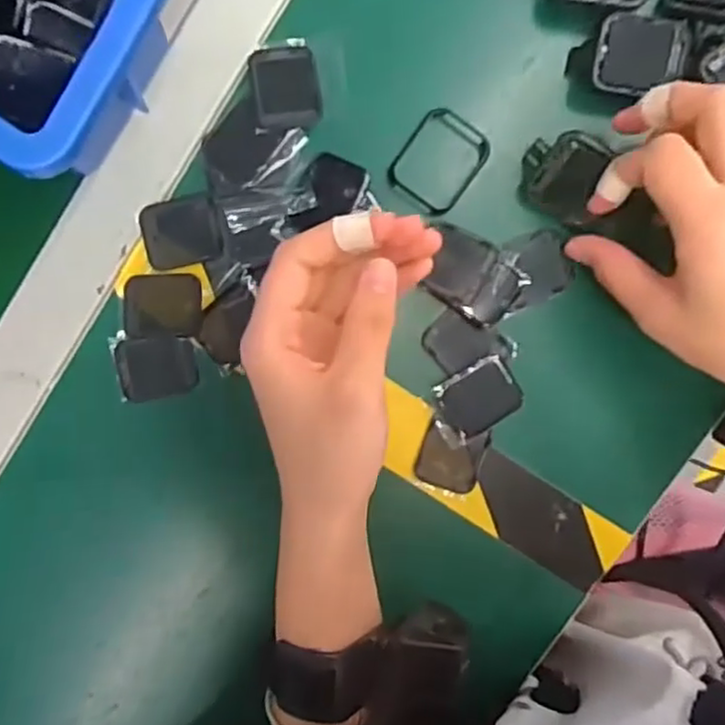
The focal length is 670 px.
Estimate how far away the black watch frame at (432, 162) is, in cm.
33.1
